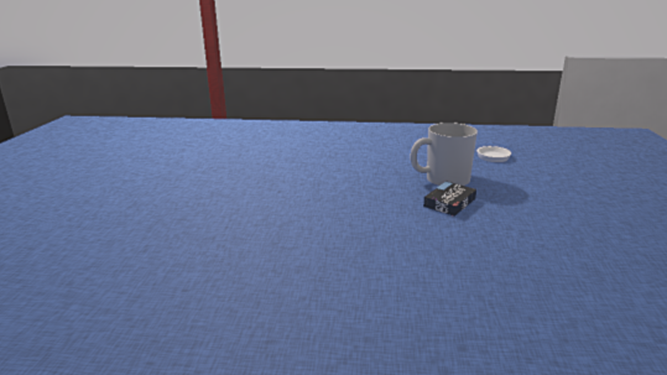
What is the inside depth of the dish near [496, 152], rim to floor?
0.8 centimetres.
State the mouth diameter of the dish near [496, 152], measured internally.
5.1 centimetres.
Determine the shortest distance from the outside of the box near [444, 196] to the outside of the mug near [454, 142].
1.7 centimetres.
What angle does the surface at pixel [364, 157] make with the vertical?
90°.
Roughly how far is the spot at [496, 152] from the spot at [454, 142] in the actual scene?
19.5 centimetres.
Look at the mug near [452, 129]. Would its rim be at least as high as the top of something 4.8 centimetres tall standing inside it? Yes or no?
Yes.
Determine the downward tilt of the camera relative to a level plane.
24°.
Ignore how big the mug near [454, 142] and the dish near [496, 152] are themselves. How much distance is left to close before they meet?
7.3 centimetres.
